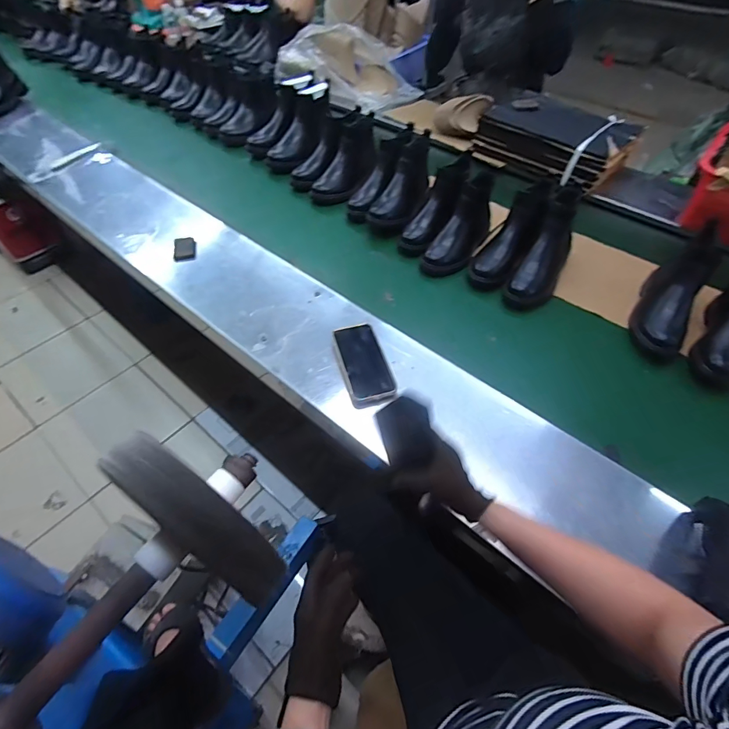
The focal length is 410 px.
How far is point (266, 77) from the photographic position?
4.210 feet

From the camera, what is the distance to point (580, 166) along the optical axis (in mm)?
1044

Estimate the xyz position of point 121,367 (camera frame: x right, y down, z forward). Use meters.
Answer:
(-1.020, 0.011, 1.717)

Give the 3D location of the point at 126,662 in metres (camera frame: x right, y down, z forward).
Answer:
(-0.462, 0.579, 0.793)

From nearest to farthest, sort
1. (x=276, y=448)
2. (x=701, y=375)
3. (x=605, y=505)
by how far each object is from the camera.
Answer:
1. (x=605, y=505)
2. (x=701, y=375)
3. (x=276, y=448)

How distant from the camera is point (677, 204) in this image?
1.046 m

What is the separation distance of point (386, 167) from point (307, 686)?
1027mm

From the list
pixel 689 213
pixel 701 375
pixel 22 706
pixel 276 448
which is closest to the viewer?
pixel 22 706

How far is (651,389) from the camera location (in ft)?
2.675

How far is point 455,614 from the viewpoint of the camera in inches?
21.98

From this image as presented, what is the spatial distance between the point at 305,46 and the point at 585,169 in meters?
1.140

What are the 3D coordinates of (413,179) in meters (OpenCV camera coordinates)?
(0.123, -0.469, 1.035)

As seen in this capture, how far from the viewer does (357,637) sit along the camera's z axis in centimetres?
90.4

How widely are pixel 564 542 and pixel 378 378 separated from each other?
372mm

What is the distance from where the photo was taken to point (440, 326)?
35.46 inches

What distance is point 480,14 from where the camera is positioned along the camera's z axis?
4.144 feet

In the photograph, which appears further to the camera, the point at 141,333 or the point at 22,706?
the point at 141,333

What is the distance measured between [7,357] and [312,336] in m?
1.748

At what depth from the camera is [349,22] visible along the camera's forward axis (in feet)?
5.053

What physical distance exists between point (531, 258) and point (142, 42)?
68.59 inches

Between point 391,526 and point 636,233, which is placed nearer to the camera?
point 391,526

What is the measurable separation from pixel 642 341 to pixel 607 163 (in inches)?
19.58

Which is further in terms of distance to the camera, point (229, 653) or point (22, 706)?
point (229, 653)
